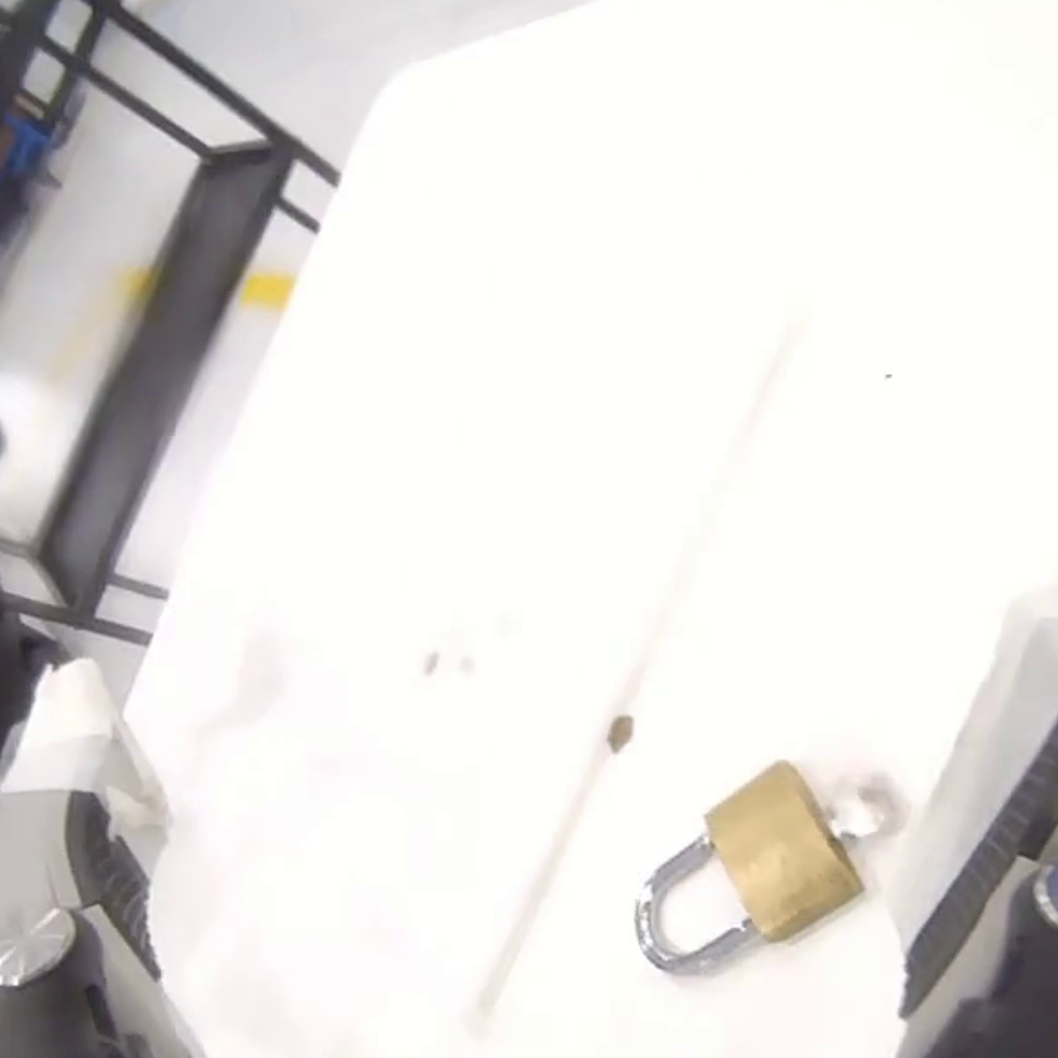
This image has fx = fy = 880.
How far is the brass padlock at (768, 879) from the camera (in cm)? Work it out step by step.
Physical span ~ 4.5 cm
Opposite edges: (716, 805), (805, 930)
Apparent span = sqrt((805 - 716)**2 + (930 - 805)**2) = 153 px
Distance = focal length * physical span / apparent span = 880 * 4.5 / 153 = 25.9 cm
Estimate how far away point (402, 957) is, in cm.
36.4
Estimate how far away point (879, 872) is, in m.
0.250
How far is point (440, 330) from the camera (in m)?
0.474
